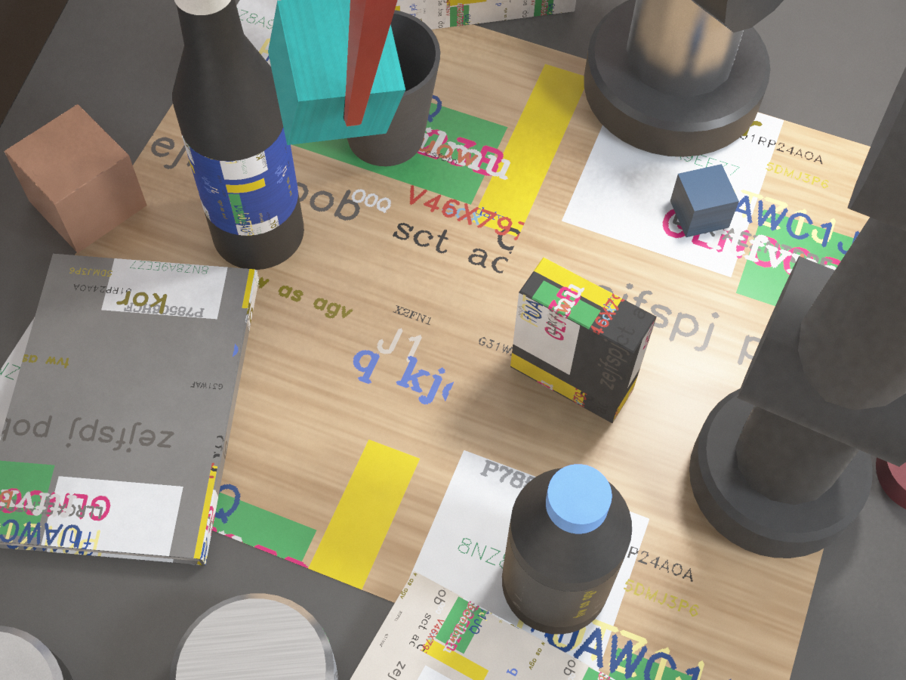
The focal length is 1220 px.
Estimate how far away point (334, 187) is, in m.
0.817
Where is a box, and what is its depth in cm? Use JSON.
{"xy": [579, 339], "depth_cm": 67.8}
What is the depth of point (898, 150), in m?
0.295
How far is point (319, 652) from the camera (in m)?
0.634
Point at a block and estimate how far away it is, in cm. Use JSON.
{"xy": [322, 73], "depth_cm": 53.2}
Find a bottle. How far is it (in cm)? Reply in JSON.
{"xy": [565, 548], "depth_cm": 58.4}
